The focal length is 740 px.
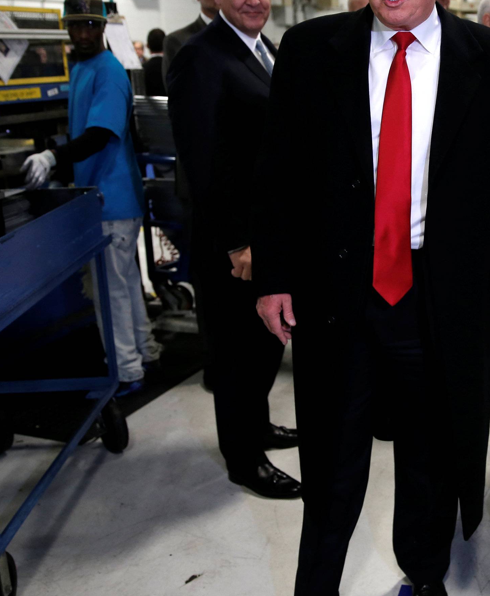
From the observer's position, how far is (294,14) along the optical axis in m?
9.51

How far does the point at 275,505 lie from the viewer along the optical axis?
2133mm

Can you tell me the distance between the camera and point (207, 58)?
72.4 inches

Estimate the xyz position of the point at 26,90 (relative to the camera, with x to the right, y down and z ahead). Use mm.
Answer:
(-938, -891, 3135)

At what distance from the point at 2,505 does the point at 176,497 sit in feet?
1.74

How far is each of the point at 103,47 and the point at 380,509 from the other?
1826 mm

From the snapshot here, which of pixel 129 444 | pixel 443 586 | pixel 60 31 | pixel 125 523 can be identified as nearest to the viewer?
pixel 443 586

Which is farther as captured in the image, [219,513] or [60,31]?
[60,31]

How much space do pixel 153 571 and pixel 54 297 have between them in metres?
1.61

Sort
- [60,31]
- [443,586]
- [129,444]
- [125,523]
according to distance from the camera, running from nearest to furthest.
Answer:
1. [443,586]
2. [125,523]
3. [129,444]
4. [60,31]

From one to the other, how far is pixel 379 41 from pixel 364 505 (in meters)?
1.35

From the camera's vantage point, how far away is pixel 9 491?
2.31 meters

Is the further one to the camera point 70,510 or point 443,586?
point 70,510

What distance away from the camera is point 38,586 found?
1.86 metres

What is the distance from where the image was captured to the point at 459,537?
1953 mm

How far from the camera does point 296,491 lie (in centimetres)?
215

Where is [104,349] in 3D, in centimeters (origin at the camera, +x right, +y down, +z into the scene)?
(-54, 19, 283)

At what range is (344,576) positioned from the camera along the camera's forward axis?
72.0 inches

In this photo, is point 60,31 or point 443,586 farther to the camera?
point 60,31

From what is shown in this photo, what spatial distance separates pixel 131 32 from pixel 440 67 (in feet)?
19.8

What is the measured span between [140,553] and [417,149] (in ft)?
4.24

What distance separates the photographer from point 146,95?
4.08 m

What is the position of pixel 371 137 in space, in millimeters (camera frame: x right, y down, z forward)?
(221, -280, 1269)
